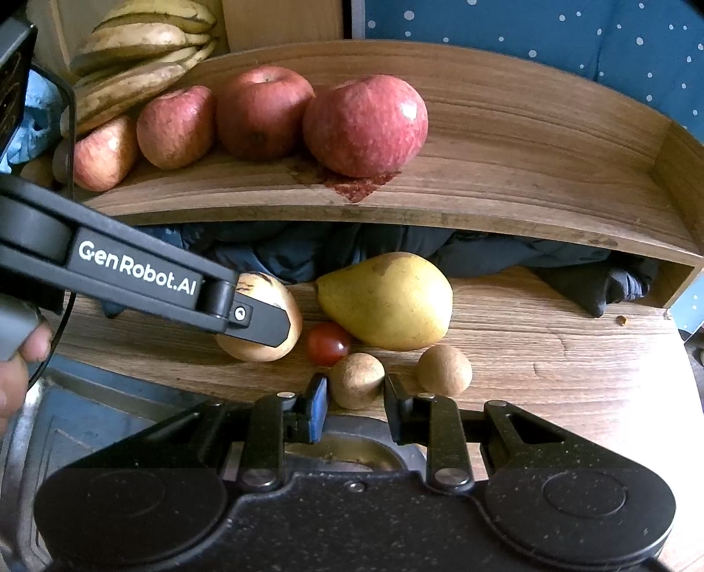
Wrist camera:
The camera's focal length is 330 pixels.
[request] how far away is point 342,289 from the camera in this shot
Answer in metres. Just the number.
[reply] 0.170
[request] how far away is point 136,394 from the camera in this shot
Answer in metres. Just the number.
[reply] 0.157
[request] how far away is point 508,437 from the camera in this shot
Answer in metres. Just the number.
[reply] 0.069
